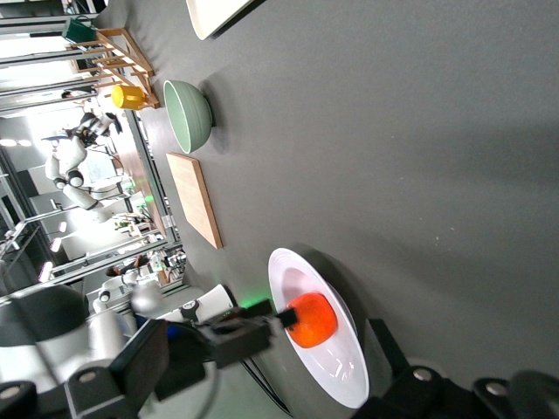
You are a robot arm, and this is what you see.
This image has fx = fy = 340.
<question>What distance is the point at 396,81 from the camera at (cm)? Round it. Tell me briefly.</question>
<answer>24 centimetres or so.</answer>
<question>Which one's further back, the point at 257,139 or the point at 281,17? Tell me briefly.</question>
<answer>Probably the point at 257,139.</answer>
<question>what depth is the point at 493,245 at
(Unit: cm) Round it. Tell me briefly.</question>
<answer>Around 22 centimetres.</answer>
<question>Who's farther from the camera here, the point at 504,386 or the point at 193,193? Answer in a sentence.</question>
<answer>The point at 193,193 sits farther back.</answer>
